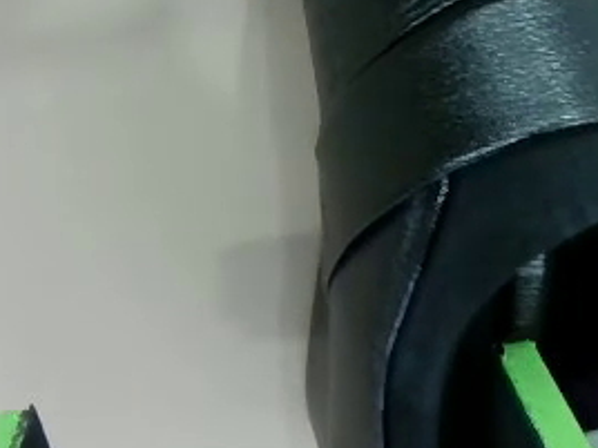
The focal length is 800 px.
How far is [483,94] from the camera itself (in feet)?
0.385

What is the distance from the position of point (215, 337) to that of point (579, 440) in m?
0.120

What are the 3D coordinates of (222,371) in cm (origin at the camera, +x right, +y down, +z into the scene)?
(-2.0, 4.0, 21.5)

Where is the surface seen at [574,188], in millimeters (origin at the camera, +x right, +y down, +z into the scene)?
(40, -5, 113)

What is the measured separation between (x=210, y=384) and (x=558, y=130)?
0.132 metres

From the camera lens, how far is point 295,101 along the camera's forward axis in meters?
0.192

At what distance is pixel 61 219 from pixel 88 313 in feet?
0.086

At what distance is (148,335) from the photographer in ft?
0.674

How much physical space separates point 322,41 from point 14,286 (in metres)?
0.102

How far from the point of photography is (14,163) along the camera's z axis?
181 millimetres

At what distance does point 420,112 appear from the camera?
0.122 metres

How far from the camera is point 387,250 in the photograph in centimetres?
12.5

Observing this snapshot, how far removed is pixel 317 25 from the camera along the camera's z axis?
0.145 metres

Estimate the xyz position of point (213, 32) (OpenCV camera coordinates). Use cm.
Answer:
(-1.9, -4.4, 18.0)

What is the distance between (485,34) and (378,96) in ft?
0.066

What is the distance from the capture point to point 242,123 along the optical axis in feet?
0.624

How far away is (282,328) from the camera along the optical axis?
8.43 inches

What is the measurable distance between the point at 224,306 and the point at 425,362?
92mm
